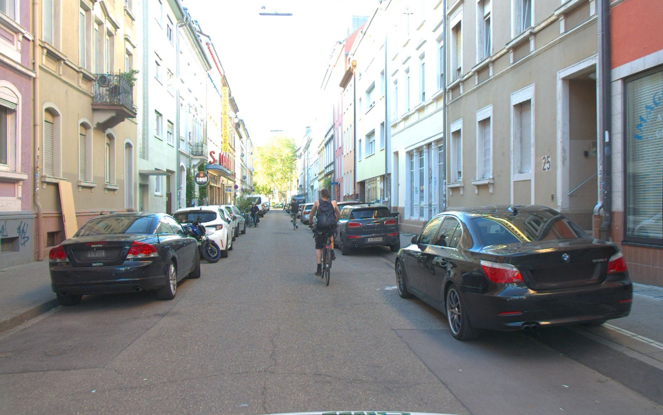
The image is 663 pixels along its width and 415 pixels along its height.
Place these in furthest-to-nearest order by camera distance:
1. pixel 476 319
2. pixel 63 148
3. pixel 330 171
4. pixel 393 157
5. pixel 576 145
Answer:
pixel 330 171 → pixel 393 157 → pixel 63 148 → pixel 576 145 → pixel 476 319

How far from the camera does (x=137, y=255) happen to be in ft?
27.3

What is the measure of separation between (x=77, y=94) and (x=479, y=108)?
1198cm

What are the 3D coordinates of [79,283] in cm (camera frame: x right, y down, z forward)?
(-376, 110, 815)

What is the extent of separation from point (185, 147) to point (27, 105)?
2329cm

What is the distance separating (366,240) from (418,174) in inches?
359

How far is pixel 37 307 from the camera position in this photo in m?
8.30

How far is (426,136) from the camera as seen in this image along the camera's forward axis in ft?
74.3

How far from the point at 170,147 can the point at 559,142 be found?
78.3 ft

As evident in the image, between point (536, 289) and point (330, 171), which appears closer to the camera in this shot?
point (536, 289)

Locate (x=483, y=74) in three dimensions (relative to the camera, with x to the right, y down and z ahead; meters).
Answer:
(4.33, -3.62, 16.44)

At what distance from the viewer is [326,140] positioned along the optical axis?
2667 inches

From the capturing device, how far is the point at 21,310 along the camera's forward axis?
8003 millimetres

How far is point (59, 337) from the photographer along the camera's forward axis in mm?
6711

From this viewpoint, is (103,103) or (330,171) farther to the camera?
(330,171)

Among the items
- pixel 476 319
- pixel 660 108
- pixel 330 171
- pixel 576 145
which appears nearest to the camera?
pixel 476 319

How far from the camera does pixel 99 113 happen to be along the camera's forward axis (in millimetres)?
18020

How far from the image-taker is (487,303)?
5.90 meters

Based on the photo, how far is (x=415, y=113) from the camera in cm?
2444

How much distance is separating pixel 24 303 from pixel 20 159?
5.64 metres

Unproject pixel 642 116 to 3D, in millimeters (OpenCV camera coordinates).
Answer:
(5169, -1416, 9419)

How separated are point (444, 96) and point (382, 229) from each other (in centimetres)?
634

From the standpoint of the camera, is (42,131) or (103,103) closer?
(42,131)
